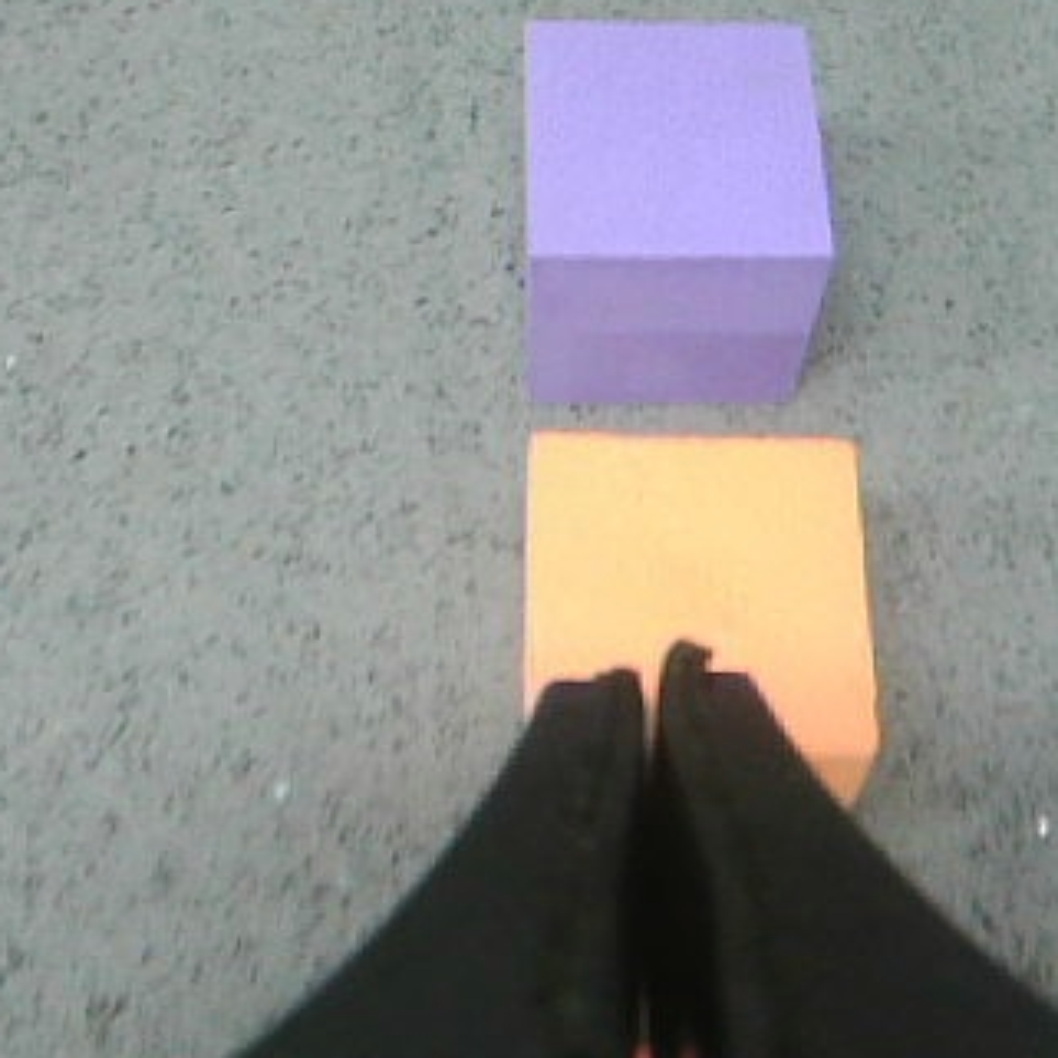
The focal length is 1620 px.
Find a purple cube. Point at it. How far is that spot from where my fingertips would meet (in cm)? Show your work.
Where the fingertips would meet: pixel (639, 877), depth ≈ 11.6 cm
Purple cube: pixel (677, 166), depth ≈ 32.1 cm
Forward = object depth - fingertip depth = 32.1 - 11.6 = 20.5 cm
Right of the fingertips ≈ 0.7 cm
Down from the fingertips ≈ -8.2 cm
Total distance = √(forward² + right² + down²) = √(20.5² + 0.7² + (-8.2)²) = 22.1 cm
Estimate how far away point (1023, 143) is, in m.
0.41
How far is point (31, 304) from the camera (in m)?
0.37
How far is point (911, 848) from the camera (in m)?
0.32
